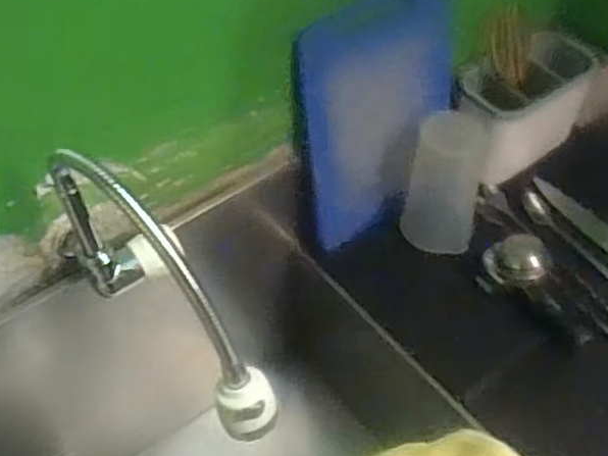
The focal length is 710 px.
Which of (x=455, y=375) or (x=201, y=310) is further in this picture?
(x=455, y=375)

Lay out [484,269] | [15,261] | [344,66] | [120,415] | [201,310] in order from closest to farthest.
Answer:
[201,310] → [15,261] → [344,66] → [484,269] → [120,415]

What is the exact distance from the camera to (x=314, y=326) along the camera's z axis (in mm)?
1031

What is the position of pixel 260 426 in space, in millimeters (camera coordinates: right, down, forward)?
(-35, 164, 579)

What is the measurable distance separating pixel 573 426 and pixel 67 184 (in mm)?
611

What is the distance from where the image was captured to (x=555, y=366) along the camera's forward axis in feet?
2.65

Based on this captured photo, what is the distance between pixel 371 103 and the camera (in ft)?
2.72

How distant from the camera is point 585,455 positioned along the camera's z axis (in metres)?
0.79

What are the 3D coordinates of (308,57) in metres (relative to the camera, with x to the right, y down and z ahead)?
(0.005, -0.177, 0.742)

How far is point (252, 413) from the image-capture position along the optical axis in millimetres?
570

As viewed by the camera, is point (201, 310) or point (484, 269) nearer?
point (201, 310)

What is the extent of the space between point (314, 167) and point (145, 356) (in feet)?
1.72

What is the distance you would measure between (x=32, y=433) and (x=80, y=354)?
13.6cm

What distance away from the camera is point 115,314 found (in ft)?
3.83

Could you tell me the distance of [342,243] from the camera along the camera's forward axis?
900 millimetres

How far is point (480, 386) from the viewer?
32.43 inches

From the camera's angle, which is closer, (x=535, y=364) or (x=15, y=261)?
(x=15, y=261)

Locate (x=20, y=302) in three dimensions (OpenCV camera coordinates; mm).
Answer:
(-277, 73, 701)

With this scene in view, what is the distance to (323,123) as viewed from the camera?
79.7 centimetres

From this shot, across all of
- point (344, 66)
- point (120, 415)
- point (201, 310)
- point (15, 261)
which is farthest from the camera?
point (120, 415)

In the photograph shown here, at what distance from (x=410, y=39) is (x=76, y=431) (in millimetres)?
778

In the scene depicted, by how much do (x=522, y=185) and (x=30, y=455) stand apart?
830 millimetres

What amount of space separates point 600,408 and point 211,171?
1.699 ft
